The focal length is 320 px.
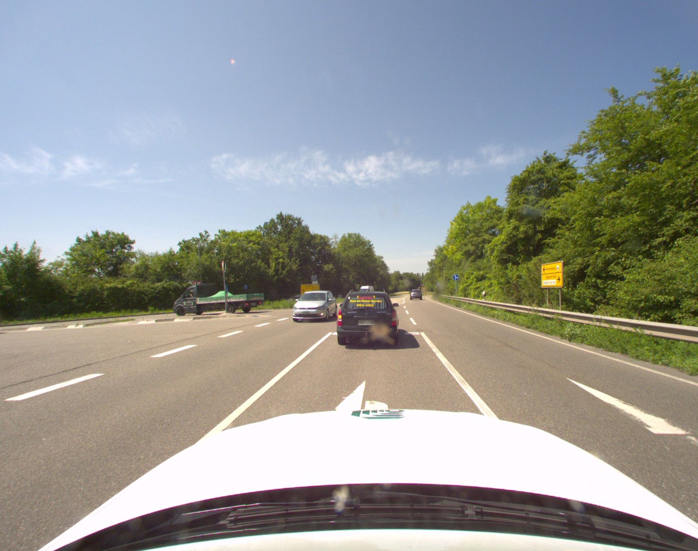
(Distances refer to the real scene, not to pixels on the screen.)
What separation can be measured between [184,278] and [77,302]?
31.9 ft

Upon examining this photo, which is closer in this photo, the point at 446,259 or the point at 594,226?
the point at 594,226

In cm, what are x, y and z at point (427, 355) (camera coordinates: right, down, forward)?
(175, 176, 698)

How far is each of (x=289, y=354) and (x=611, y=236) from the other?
419 inches

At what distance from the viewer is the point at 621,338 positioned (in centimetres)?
682

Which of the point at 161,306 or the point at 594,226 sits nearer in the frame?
the point at 594,226

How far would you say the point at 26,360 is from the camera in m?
8.04

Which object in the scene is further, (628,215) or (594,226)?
(594,226)

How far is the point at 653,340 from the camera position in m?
6.42

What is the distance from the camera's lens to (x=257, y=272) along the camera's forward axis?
44.6 metres

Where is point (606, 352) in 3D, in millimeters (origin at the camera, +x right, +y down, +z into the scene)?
(5869, 1731, 6864)

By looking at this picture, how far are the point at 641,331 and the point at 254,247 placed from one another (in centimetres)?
4635

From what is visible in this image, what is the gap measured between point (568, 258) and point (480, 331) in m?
6.98

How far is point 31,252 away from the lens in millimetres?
33172

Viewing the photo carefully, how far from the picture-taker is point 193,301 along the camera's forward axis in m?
25.1

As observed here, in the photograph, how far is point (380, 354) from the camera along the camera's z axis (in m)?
7.62

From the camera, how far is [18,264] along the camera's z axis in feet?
110

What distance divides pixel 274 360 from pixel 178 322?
13.8 m

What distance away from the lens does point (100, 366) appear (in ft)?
22.5

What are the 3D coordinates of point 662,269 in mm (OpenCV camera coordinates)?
(8315, -162, 7946)

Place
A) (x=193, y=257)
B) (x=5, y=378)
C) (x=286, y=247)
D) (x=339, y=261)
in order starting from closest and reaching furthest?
1. (x=5, y=378)
2. (x=193, y=257)
3. (x=286, y=247)
4. (x=339, y=261)

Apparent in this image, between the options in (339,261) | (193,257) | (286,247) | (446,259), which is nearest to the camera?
(193,257)

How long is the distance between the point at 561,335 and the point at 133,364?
11.1m
